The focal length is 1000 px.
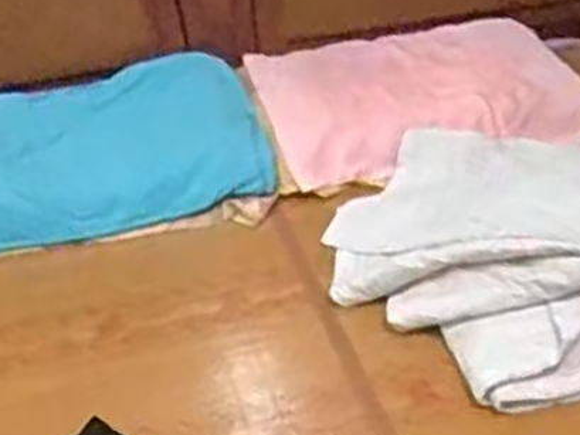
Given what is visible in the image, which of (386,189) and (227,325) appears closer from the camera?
(227,325)

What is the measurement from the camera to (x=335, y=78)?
6.339 ft

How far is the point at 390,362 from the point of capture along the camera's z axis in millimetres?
1420

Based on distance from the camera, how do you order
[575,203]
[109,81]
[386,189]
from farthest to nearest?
[109,81] > [386,189] > [575,203]

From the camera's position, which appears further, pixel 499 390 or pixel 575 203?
pixel 575 203

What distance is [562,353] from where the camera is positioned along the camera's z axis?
136.1 centimetres

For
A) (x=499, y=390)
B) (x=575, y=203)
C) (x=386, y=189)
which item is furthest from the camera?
(x=386, y=189)

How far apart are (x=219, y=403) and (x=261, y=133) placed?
0.627m

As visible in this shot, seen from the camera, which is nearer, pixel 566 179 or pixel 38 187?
pixel 566 179

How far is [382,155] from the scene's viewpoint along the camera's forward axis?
1829 mm

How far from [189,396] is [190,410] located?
0.028 m

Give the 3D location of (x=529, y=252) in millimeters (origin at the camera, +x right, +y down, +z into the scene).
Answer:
(341, 51, 1415)

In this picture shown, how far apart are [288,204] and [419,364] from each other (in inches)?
18.02

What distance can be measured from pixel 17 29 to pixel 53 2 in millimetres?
85

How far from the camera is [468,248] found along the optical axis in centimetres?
146.5

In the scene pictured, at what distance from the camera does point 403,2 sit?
2119 mm

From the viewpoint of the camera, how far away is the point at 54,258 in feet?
5.488

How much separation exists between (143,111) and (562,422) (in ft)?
3.225

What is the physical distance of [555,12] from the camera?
2.193 meters

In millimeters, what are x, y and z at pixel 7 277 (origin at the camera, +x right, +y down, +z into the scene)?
(-455, 98, 1640)

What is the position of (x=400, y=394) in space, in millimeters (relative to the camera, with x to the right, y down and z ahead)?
(153, 244, 1366)

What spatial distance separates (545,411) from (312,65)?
889 mm

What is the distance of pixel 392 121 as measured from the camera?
186.3 centimetres
